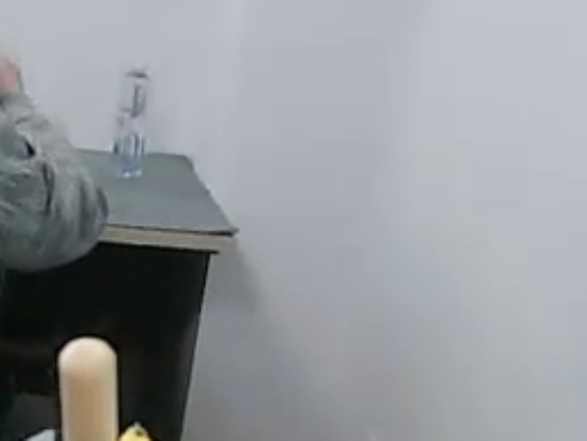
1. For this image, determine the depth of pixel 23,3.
1.81 m
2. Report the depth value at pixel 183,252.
1.69 m
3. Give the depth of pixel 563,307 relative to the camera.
1.23 m
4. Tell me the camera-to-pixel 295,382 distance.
1.80 m
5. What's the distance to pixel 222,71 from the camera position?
1.87 m
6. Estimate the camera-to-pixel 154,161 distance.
1.92 m
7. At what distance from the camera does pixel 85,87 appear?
1.87 m
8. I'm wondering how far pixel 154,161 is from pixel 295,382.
0.48 m
